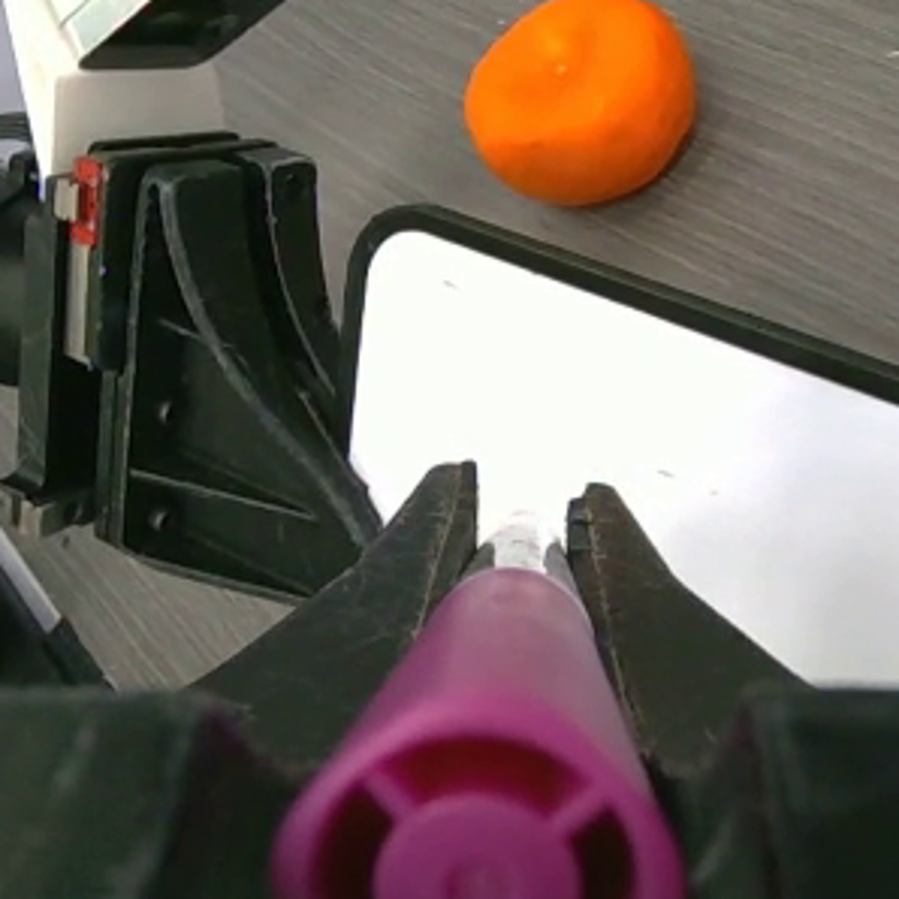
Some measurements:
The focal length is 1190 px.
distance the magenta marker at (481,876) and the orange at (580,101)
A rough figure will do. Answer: 37 cm
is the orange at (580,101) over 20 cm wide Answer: no
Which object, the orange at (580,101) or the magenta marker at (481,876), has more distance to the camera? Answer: The orange, I'd say.
